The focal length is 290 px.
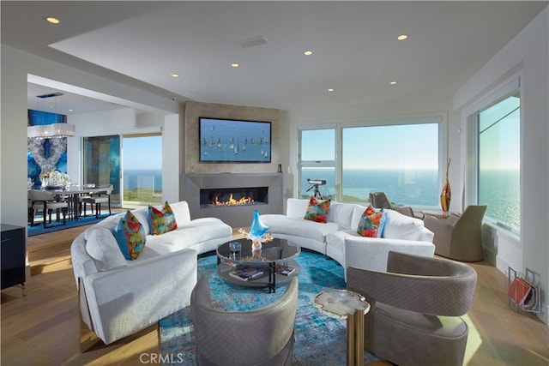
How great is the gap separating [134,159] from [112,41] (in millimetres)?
5726

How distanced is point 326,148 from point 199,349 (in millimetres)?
6020

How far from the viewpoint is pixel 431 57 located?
3.75 meters

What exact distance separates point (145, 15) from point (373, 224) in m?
3.32

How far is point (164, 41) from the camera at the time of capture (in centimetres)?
328

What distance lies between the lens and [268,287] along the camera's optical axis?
3080 mm

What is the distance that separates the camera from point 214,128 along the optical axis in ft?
21.6

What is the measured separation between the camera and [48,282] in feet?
11.2

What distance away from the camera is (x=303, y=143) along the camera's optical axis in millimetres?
7266

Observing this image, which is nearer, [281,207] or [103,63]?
[103,63]

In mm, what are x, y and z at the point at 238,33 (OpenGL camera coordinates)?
(-380, 1595, -3109)

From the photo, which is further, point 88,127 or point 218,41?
point 88,127

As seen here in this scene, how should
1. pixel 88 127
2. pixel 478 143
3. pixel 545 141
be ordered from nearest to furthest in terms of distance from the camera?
pixel 545 141 → pixel 478 143 → pixel 88 127

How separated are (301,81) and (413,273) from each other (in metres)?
3.56

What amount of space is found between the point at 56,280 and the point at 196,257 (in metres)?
2.00

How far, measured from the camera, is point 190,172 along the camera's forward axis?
640 cm

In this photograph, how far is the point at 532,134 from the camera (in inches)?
114

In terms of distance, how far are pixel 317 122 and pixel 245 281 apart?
488cm

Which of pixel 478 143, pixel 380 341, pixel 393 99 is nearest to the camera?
pixel 380 341

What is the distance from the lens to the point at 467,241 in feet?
14.0

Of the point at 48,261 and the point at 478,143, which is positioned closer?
the point at 48,261

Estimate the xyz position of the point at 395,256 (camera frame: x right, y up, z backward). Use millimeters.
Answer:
(1018, -623, -2457)

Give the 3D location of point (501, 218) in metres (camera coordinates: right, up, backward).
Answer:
(3.27, -0.51, -4.20)
